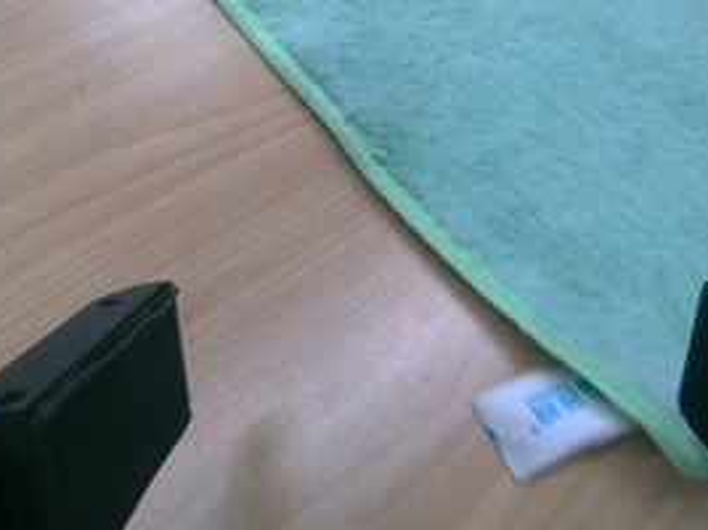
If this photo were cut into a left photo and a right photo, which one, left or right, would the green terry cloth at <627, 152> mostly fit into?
right
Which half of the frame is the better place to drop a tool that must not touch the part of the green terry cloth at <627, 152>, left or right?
left
